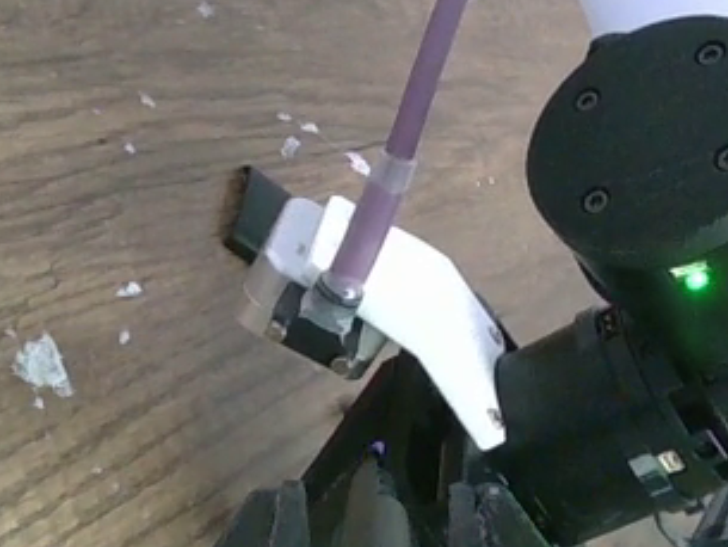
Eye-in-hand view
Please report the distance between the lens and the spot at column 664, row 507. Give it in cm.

25.3cm

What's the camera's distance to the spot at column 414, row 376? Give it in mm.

284mm

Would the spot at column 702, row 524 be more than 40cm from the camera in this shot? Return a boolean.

True

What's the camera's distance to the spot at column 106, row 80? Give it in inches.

12.9in

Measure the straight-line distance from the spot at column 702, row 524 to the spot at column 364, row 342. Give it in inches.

18.9in

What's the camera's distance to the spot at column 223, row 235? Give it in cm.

35.3cm

